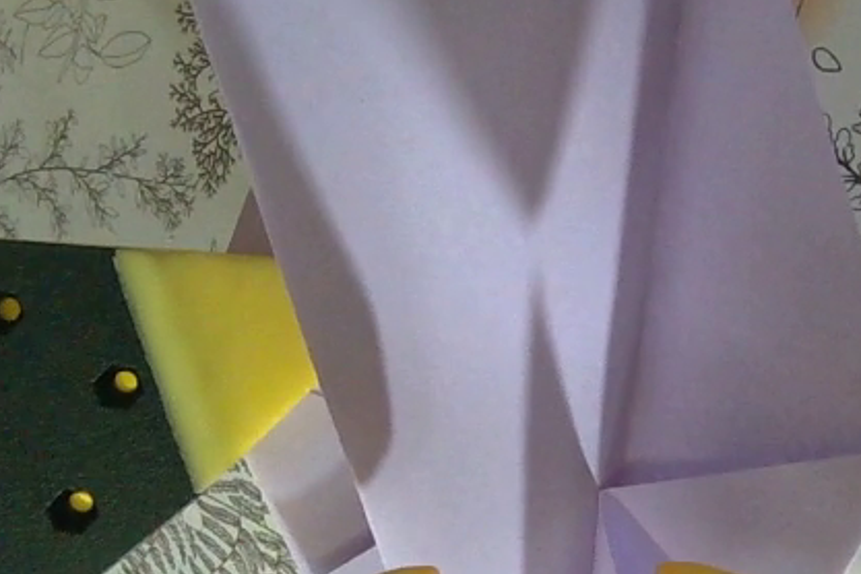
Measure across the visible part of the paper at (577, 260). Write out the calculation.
Actual span ≈ 7.7 cm
Endpoints: (305, 331), (841, 192)
Span in pixels = √((841 − 305)² + (331 − 192)²) = 554 px
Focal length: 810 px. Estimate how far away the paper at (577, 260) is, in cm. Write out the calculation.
Distance from the camera = focal length × actual span ÷ span in pixels = 810 × 7.7 ÷ 554 = 11.3 cm
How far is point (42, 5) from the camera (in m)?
0.217
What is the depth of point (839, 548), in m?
0.111
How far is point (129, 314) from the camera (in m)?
0.107
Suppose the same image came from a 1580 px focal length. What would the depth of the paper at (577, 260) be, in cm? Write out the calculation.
Distance from the camera = focal length × actual span ÷ span in pixels = 1580 × 7.7 ÷ 554 = 22.0 cm
